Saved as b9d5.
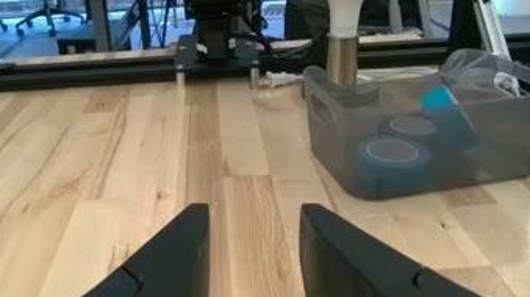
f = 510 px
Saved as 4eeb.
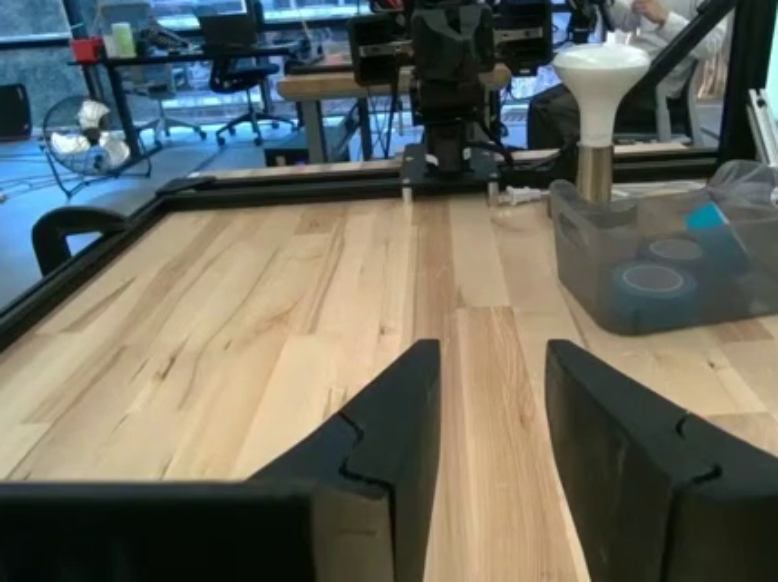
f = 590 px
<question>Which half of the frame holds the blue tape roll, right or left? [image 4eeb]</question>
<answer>Right</answer>
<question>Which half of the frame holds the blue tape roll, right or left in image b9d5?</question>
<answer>Right</answer>
